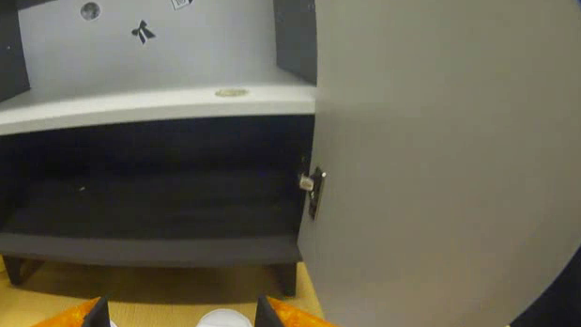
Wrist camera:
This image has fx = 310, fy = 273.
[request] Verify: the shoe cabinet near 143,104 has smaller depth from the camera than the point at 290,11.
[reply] yes
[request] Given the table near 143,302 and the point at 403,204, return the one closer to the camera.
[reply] the point at 403,204
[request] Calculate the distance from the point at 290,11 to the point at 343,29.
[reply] approx. 0.201 m
